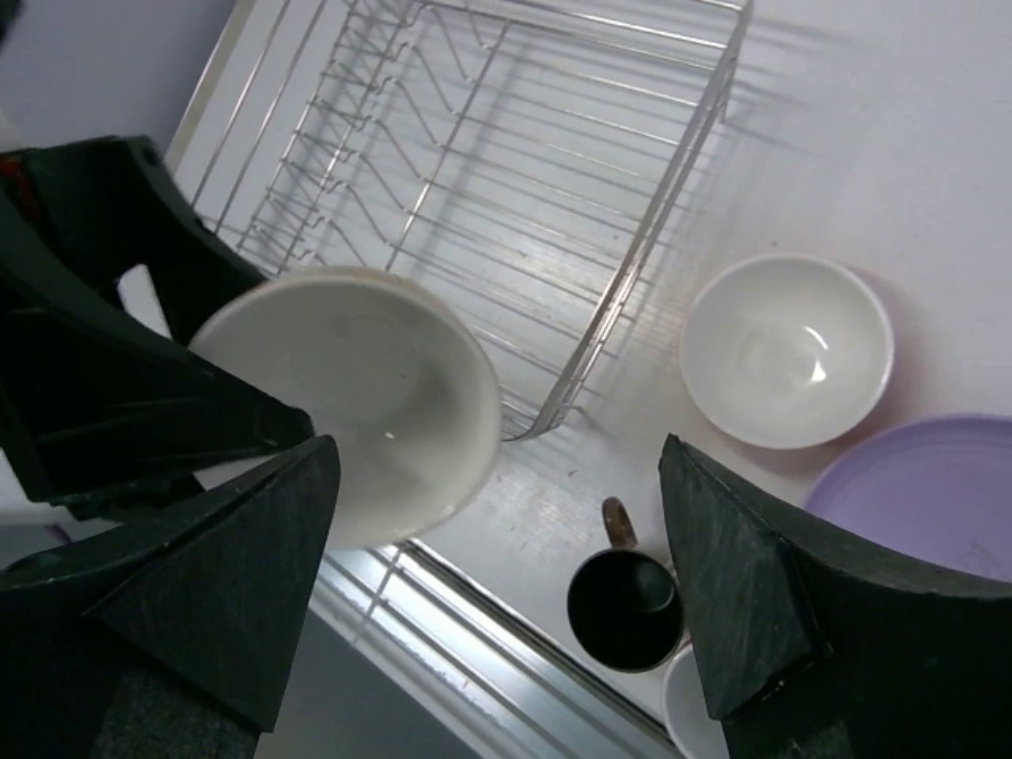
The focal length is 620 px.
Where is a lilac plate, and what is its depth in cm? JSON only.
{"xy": [922, 489], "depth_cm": 37.0}
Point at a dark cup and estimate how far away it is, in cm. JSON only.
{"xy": [623, 604], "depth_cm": 39.8}
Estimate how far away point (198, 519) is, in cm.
9.3
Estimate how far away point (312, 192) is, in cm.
59.6
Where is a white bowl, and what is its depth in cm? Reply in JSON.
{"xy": [788, 336], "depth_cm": 41.3}
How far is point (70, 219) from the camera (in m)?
0.216
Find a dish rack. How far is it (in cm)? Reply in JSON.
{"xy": [494, 151], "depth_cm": 52.6}
